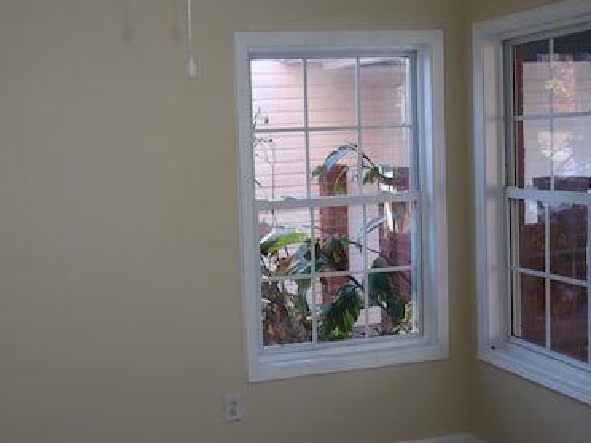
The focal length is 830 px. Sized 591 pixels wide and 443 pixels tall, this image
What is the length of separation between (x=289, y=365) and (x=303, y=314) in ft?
0.97

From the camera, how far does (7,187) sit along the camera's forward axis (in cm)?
349

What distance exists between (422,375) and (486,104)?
1.38 meters

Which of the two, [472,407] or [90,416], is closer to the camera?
[90,416]

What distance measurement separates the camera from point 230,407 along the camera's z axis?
3903 mm

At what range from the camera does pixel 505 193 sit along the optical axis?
13.5ft

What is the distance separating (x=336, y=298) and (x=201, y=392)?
33.4 inches

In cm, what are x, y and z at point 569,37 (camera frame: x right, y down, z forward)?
(117, -79, 365)

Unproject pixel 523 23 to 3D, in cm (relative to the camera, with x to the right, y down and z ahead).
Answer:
(100, -88, 375)

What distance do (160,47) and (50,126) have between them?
61 cm

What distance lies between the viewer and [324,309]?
4.20 metres

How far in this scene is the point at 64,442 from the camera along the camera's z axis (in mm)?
3642

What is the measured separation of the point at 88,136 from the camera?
3.59 m

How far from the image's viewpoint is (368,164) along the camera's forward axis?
13.8 feet

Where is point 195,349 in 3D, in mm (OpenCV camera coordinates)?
(-468, 598, 3834)

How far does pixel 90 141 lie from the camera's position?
3594 mm

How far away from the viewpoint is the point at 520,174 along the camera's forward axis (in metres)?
4.04

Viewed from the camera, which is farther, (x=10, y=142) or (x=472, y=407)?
(x=472, y=407)

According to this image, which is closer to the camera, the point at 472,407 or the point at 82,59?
the point at 82,59

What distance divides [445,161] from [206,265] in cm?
131

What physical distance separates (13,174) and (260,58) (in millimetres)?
1294
